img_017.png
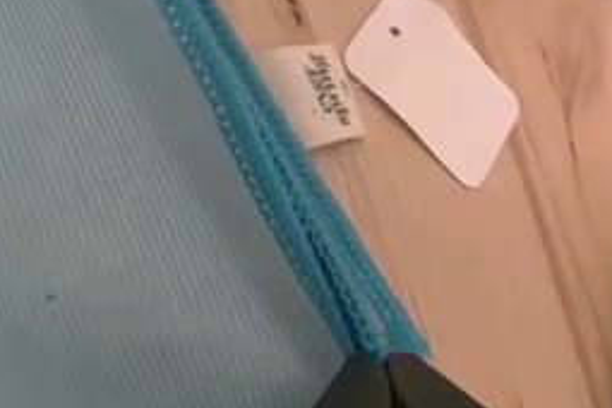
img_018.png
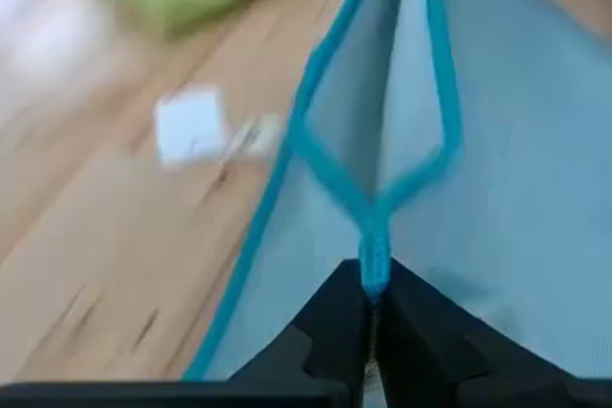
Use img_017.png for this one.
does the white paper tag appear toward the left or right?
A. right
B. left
A
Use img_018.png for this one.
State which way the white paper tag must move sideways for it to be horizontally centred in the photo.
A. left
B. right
B
